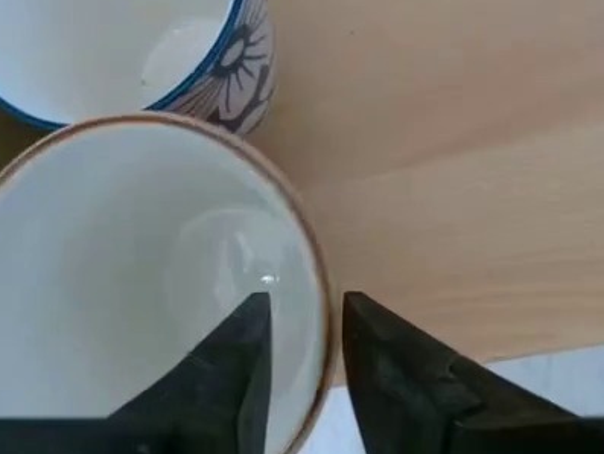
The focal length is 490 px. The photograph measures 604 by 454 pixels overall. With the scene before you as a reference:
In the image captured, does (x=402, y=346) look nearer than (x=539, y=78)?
Yes

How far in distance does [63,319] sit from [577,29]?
0.22 m

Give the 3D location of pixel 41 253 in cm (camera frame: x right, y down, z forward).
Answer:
(-6.8, 0.7, 12.5)

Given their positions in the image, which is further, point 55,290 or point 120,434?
point 55,290

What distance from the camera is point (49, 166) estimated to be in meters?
0.11

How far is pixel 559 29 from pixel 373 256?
118mm

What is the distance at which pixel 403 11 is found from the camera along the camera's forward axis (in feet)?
0.69

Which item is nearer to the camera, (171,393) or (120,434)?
(120,434)

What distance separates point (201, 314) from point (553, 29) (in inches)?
7.00

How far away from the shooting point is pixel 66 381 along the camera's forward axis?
0.427ft

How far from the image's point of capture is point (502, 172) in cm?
20.5

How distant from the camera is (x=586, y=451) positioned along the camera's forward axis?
0.04 meters

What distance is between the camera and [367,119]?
21.2 centimetres

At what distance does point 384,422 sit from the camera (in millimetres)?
86

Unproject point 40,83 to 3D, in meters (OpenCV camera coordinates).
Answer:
(-0.069, -0.038, 0.125)

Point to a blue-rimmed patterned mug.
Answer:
(110, 28)

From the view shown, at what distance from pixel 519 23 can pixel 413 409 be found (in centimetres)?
18.6

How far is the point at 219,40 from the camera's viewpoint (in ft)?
0.38
